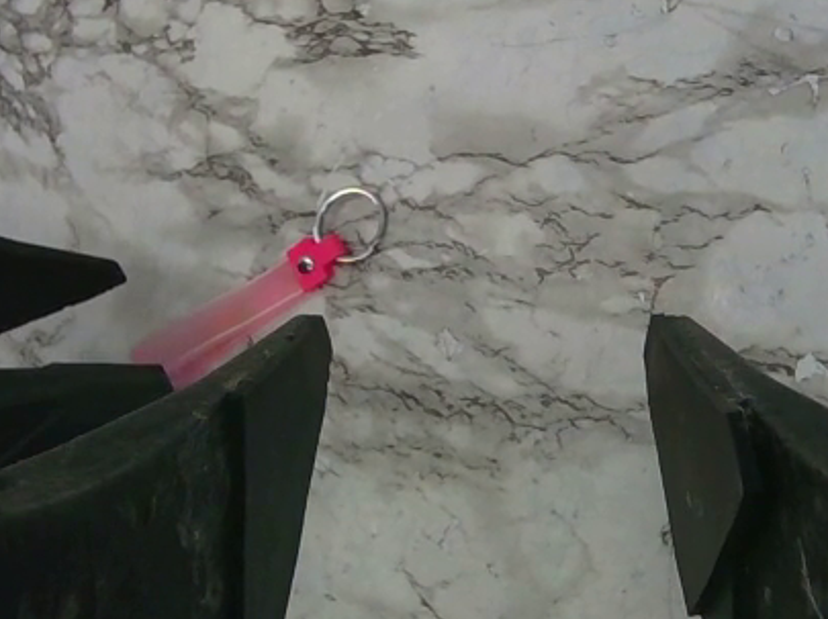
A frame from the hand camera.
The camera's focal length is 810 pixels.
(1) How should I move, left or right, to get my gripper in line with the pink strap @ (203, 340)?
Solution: Left
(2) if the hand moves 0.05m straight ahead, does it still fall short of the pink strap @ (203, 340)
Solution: Yes
